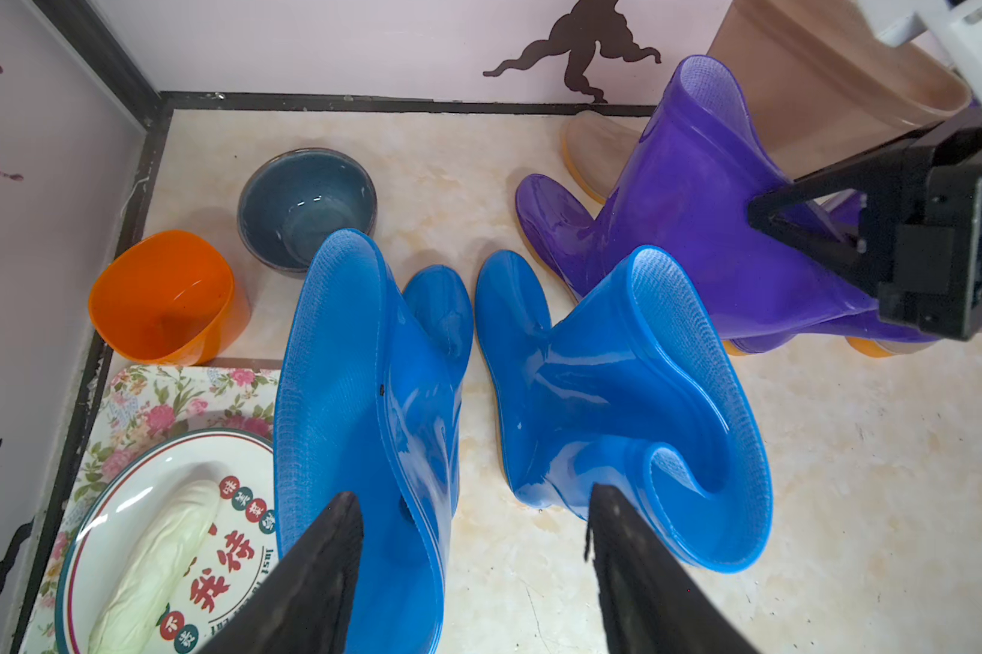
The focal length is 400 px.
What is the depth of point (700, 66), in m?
0.252
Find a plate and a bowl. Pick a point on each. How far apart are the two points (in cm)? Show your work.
Plate: at (227, 457), depth ≈ 37.7 cm
Bowl: at (311, 194), depth ≈ 46.8 cm
Offset in the image plane ≈ 25.4 cm
Depth offset = 46.8 − 37.7 = 9.1 cm
Straight-line distance = √(offset in the image plane² + depth offset²) = √(25.4² + 9.1²) = 27.0 cm
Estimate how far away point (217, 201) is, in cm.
48.4
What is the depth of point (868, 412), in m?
0.467
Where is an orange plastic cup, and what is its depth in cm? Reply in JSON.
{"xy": [167, 297], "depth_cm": 42.6}
